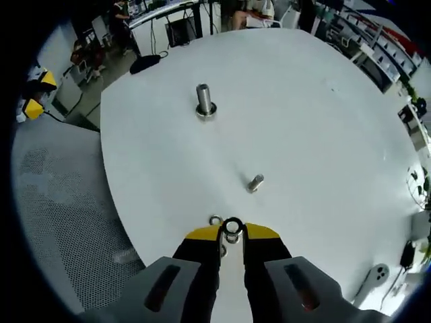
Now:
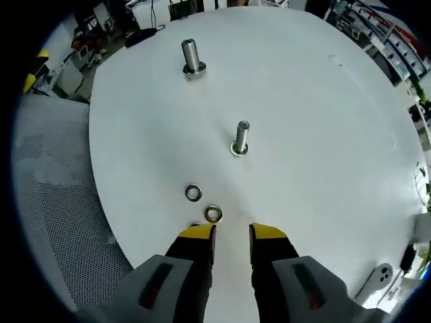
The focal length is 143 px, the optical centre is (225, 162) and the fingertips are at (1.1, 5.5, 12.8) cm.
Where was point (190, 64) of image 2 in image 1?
[203, 107]
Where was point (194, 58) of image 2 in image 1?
[208, 102]
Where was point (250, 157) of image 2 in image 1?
[262, 192]
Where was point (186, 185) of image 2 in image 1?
[209, 216]
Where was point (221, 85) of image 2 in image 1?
[231, 126]
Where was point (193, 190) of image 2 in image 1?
[216, 219]
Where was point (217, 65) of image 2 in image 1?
[226, 102]
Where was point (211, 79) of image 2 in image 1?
[222, 119]
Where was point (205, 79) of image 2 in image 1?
[216, 119]
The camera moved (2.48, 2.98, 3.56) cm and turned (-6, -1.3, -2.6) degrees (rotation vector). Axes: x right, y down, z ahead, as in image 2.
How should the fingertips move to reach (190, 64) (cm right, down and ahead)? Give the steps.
In image 1: (203, 107)
Lens distortion: too large to triangulate
Estimated depth ≈ 17.0 cm
Right of the camera ≈ -5.1 cm
Down from the camera ≈ -14.4 cm
From the fingertips = (right, down, depth) − fingertips = (-5.1, -14.4, 17.0) − (1.1, 5.5, 12.8) = (-6.2, -19.9, 4.2) cm
Would closing now pinch that exact spot? no
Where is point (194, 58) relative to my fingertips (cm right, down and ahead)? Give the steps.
In image 1: (208, 102)
Lens distortion: too large to triangulate
Estimated depth ≈ 16.1 cm
Right of the camera ≈ -4.4 cm
Down from the camera ≈ -14.8 cm
From the fingertips = (right, down, depth) − fingertips = (-4.4, -14.8, 16.1) − (1.1, 5.5, 12.8) = (-5.5, -20.3, 3.3) cm
Would closing now pinch that exact spot? no
